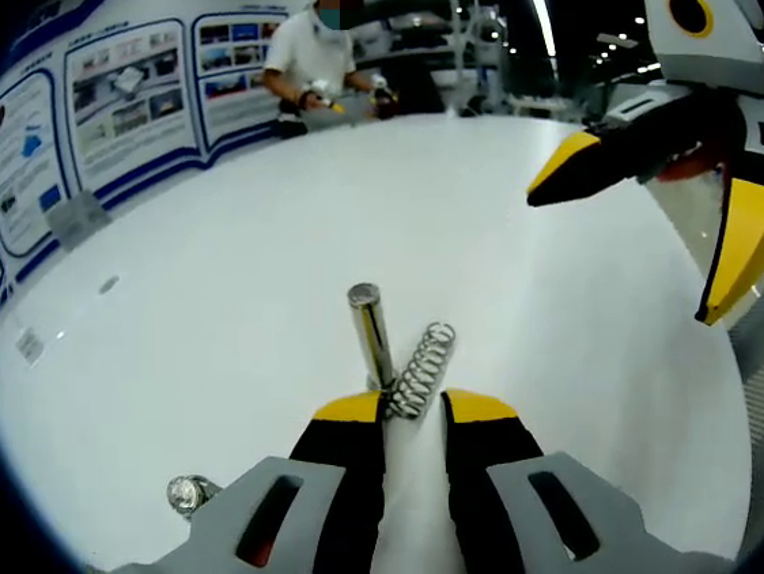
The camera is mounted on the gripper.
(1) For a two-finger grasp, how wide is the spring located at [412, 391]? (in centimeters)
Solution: 1.6
